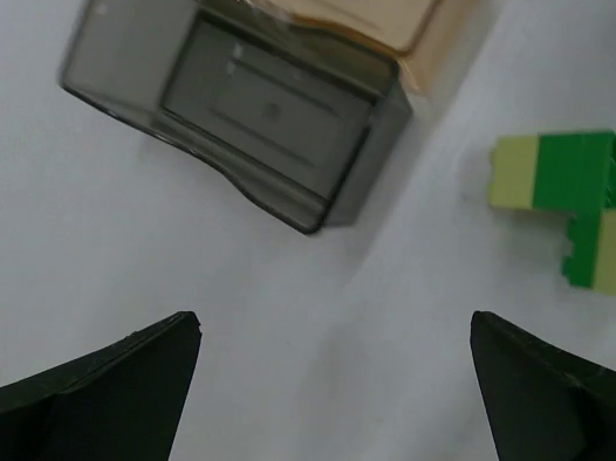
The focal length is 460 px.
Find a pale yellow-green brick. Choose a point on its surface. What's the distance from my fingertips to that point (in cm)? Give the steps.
Where the fingertips would meet: at (330, 322), depth ~ 14.9 cm
Pale yellow-green brick: at (515, 153), depth ~ 20.2 cm
Forward = object depth - fingertip depth = 20.2 - 14.9 = 5.3 cm
Right of the fingertips ~ 8.0 cm
Down from the fingertips ~ -6.9 cm
Distance = sqrt(forward**2 + right**2 + down**2) = sqrt(5.3**2 + 8.0**2 + (-6.9)**2) = 11.8 cm
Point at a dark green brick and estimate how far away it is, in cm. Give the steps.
Position in the image: (581, 165)
Opposite edges: (577, 212), (583, 134)
Size in the image = sqrt((583 - 577)**2 + (212 - 134)**2) = 78 px
Physical size ~ 3.2 cm
Distance = focal length * physical size / size in the image = 460 * 3.2 / 78 = 18.9 cm
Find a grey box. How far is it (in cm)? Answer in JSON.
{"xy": [294, 110], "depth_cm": 26.1}
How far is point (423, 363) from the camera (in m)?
0.253
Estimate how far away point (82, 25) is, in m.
0.222
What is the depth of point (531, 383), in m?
0.101
